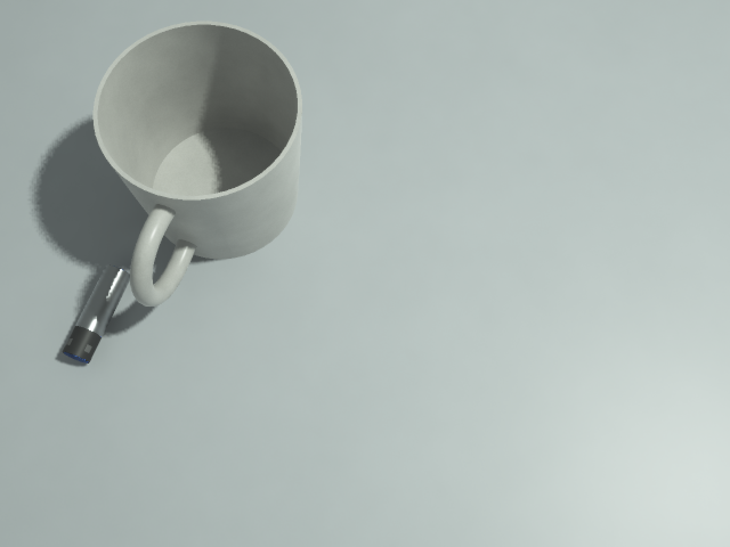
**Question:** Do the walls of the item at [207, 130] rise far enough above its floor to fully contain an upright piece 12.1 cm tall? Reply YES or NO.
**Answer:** NO

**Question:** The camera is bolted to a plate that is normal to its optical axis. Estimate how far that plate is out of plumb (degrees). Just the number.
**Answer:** 69

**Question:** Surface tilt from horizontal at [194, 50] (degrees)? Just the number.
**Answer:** 86

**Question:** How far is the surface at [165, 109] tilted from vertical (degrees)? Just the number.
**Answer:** 5

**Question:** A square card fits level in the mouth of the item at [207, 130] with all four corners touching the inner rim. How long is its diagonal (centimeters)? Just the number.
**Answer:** 9.1

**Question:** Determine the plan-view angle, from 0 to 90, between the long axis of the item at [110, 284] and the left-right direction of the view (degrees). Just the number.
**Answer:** 71

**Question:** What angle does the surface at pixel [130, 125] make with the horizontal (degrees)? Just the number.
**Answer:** 86

